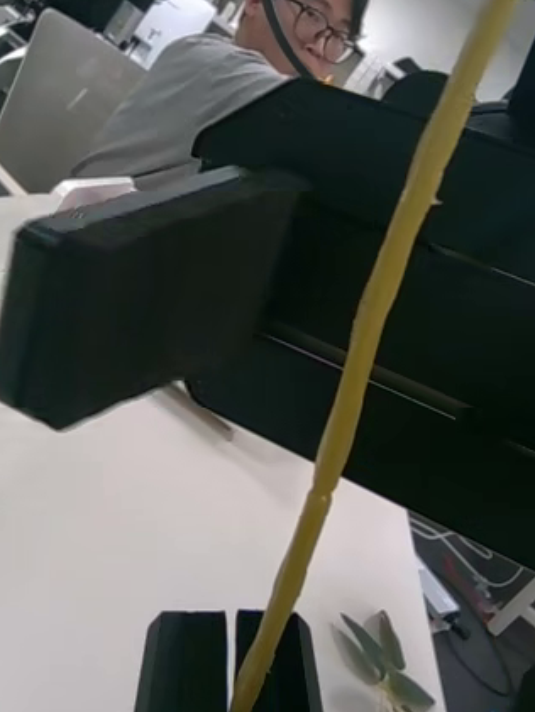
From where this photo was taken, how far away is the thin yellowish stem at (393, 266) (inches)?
roughly 3.4 in
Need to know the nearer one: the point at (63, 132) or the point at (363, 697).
the point at (363, 697)
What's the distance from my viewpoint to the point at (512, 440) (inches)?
roughly 4.4 in
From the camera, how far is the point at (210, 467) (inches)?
roughly 27.0 in
